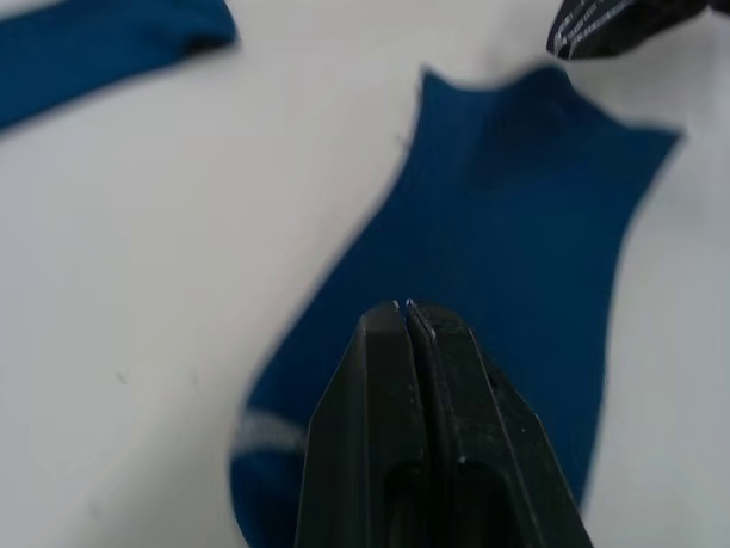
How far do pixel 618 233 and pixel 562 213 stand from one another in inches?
0.77

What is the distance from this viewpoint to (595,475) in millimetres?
110

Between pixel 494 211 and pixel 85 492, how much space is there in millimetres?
134

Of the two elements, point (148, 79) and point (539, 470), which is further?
point (148, 79)

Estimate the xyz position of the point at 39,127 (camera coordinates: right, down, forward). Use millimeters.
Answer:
(-125, -56, 178)

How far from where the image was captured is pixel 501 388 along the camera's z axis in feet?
0.223

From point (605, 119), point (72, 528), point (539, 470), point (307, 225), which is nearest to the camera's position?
point (539, 470)

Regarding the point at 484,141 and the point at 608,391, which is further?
the point at 484,141

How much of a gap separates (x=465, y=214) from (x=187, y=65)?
144mm

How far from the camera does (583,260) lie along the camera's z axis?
0.147 meters

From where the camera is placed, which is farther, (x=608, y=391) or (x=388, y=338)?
(x=608, y=391)

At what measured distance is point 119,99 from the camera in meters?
0.190

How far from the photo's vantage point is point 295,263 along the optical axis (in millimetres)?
141

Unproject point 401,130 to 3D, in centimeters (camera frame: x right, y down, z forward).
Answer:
(1.4, -5.6, 18.5)

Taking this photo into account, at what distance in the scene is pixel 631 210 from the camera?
0.535ft

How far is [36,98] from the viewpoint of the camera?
0.187m

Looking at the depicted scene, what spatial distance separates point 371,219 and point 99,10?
186 mm

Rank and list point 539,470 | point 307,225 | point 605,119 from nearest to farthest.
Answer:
point 539,470 < point 307,225 < point 605,119

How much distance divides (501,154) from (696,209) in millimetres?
71

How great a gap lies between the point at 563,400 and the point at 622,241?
6.4 cm

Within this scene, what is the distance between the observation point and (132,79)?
0.198m

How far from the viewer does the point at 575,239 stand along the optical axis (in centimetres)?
15.2

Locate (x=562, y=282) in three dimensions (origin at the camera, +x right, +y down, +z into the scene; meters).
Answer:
(0.059, 0.002, 0.141)
